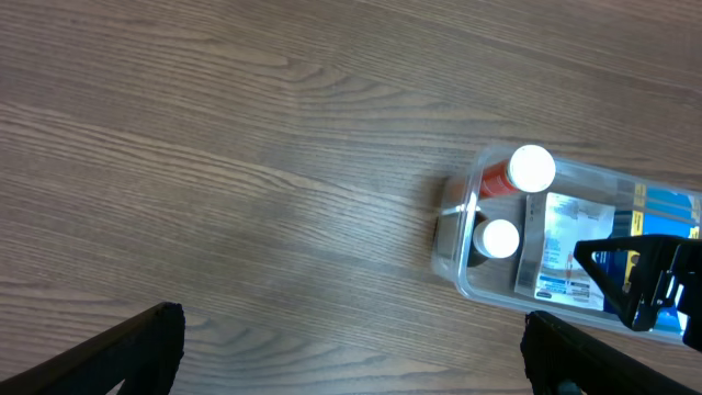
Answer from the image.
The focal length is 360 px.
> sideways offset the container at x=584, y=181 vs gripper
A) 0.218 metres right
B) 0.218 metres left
A)
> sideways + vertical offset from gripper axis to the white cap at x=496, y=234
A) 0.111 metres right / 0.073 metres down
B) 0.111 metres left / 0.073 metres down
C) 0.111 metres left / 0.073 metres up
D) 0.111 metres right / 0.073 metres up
A)
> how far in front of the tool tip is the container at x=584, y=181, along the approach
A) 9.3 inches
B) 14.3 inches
A)
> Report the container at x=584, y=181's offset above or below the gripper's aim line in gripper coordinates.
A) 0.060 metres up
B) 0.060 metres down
B)
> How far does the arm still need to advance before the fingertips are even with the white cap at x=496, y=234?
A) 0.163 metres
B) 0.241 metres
A)
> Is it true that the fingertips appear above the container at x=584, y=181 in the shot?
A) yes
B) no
B)
